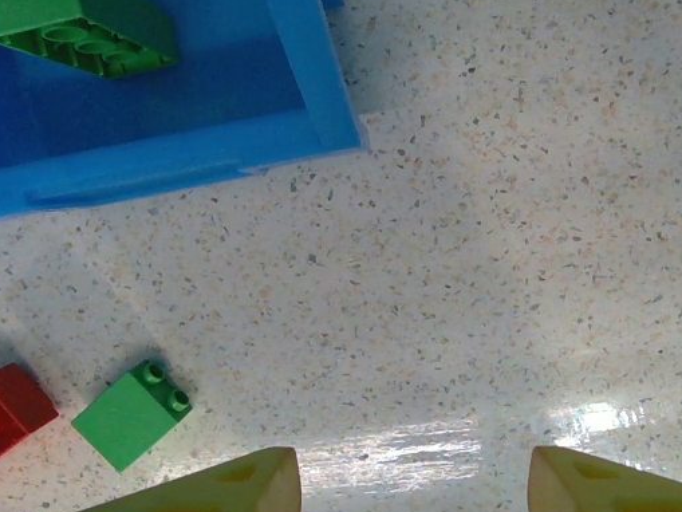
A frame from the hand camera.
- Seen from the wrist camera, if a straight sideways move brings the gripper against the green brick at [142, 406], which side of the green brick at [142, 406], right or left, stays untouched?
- Left.
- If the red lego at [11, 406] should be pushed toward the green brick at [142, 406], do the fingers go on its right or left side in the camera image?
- Left.
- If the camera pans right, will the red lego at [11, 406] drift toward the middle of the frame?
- No.
